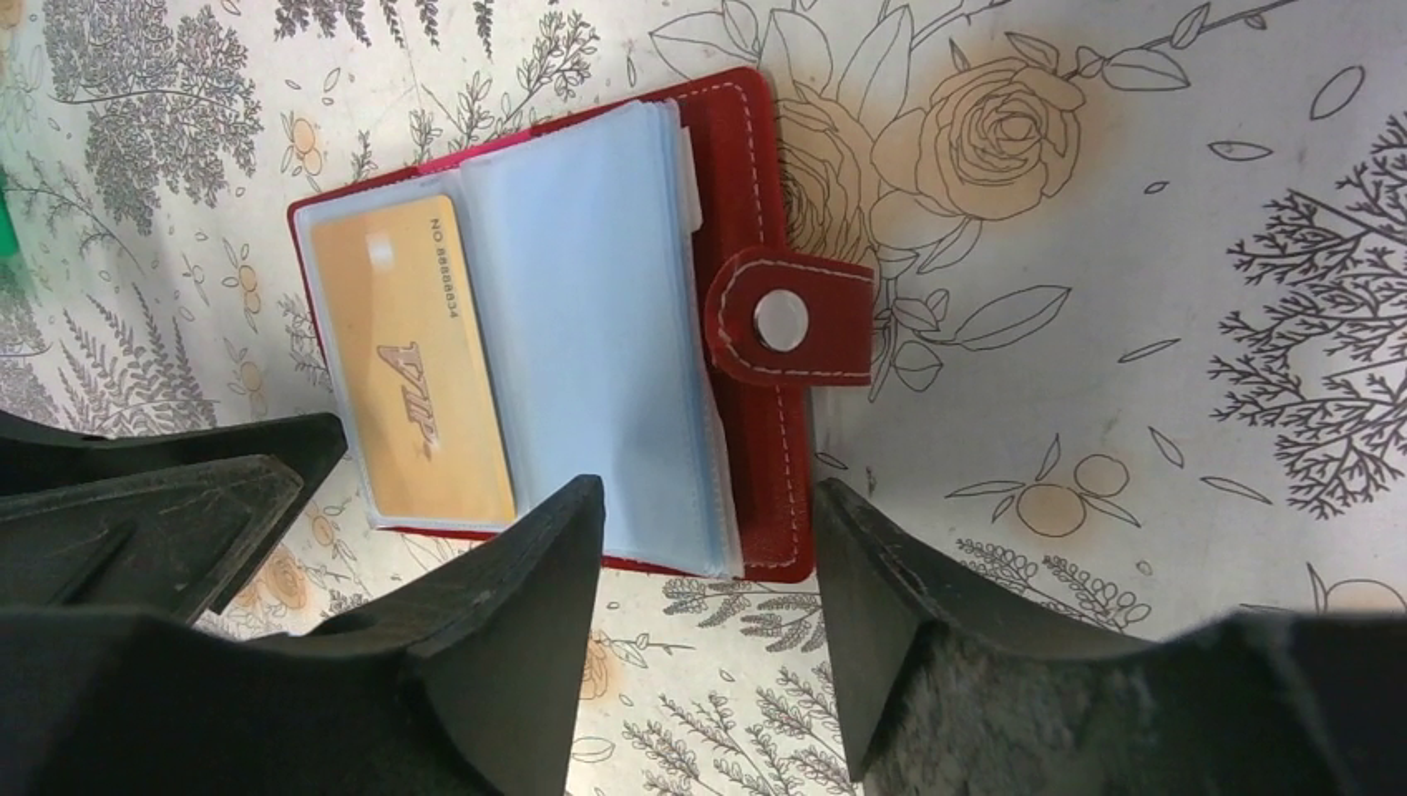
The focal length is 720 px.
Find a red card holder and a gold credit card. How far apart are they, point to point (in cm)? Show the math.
Red card holder: pixel (749, 266), depth ≈ 11.7 cm
Gold credit card: pixel (402, 324), depth ≈ 18.7 cm
Gap across the image ≈ 8.7 cm
Depth gap = 18.7 - 11.7 = 7.0 cm
Distance = √(gap across the image² + depth gap²) = √(8.7² + 7.0²) = 11.2 cm
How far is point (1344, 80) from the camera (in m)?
0.10
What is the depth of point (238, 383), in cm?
26.3
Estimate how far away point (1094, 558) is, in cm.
13.1
